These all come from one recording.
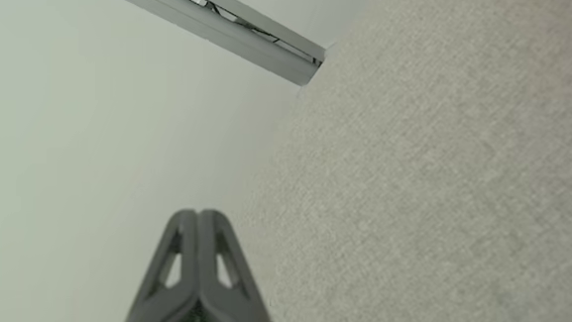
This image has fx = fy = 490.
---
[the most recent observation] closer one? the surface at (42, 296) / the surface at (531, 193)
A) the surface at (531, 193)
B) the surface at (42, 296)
A
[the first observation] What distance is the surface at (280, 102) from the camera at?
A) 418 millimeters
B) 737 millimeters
B
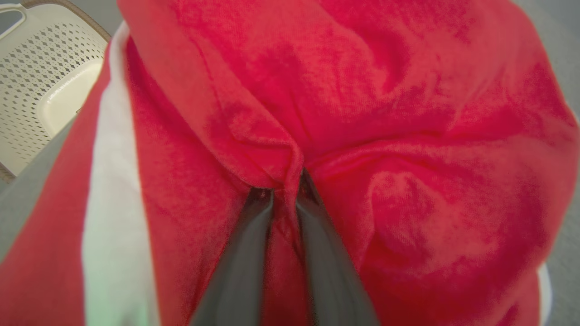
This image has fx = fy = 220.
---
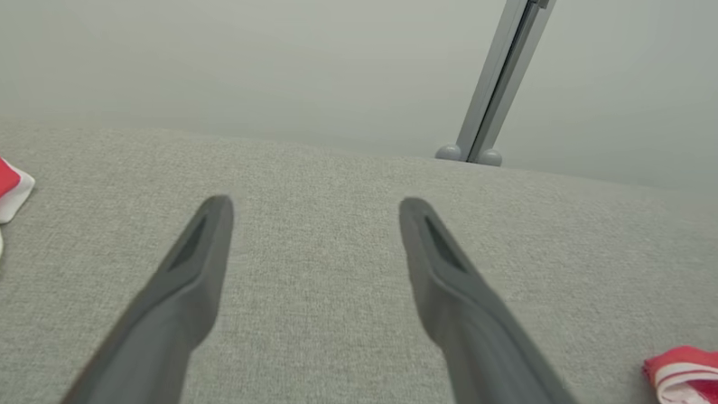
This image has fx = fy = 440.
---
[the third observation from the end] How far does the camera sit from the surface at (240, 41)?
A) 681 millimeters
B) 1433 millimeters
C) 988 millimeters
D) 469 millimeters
A
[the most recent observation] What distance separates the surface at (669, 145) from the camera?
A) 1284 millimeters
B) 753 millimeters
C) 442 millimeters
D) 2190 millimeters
B
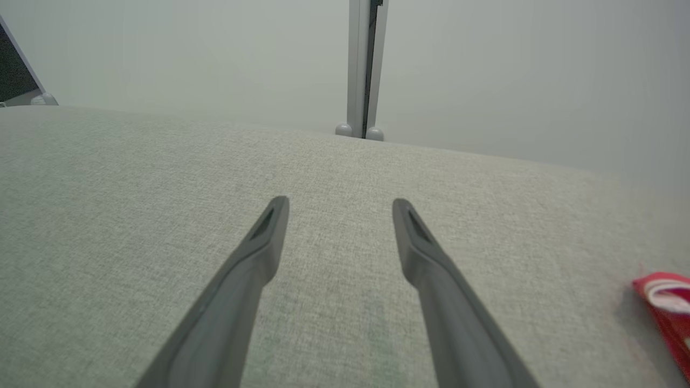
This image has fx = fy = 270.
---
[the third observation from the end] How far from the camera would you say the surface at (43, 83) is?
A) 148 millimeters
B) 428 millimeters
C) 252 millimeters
B
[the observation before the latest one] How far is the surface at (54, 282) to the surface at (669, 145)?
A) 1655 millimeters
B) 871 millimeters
B
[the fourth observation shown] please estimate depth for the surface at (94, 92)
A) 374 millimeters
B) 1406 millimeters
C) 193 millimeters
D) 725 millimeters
D
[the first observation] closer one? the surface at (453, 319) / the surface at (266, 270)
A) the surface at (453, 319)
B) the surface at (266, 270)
A
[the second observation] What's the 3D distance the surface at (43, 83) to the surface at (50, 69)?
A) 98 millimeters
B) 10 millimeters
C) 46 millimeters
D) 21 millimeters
C
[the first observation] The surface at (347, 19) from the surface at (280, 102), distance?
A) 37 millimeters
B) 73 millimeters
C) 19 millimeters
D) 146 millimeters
D
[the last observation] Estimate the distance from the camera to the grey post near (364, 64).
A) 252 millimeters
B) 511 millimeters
B
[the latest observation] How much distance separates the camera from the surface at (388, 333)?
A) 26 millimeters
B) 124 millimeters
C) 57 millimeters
B
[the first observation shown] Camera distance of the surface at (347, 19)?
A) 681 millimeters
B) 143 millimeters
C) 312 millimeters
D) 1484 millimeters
A
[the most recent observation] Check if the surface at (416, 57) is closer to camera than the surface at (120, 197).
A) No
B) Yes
A
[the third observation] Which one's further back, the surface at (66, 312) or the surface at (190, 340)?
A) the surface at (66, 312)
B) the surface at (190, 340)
A
